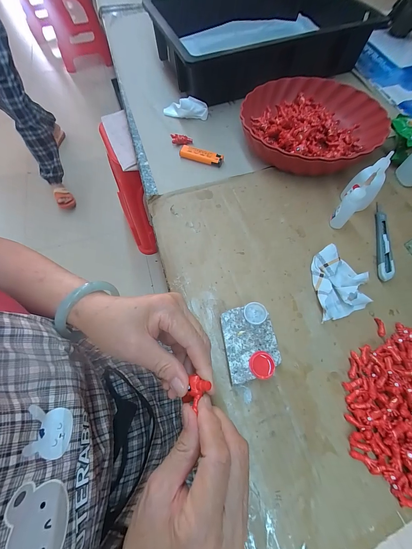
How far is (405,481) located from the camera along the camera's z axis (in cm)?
21.9

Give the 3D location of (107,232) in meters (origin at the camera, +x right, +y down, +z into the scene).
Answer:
(-1.023, -0.436, 2.335)

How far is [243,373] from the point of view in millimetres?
249

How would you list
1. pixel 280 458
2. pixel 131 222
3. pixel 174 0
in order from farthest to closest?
pixel 131 222 > pixel 174 0 > pixel 280 458

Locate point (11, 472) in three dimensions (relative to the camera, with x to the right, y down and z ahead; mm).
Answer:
(-114, 116, 132)

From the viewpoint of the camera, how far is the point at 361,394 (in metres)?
0.25

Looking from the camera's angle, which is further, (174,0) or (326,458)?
(174,0)

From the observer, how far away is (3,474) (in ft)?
0.42

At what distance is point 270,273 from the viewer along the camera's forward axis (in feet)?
1.05

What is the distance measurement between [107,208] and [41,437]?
224.9 centimetres

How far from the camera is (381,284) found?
12.41 inches

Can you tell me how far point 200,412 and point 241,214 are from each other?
11.30 inches

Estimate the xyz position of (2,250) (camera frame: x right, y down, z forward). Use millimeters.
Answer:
(-239, -28, 265)

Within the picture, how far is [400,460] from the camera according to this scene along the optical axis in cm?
22.3

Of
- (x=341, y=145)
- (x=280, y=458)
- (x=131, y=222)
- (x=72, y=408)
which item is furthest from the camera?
(x=131, y=222)

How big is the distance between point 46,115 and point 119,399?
1.88 m

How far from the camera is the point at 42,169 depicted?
127.6 cm

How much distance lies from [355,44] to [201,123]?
414 mm

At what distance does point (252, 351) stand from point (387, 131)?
0.43 metres

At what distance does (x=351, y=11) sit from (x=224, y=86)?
0.45m

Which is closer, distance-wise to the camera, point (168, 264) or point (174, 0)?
point (168, 264)

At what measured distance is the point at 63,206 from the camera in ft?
4.28
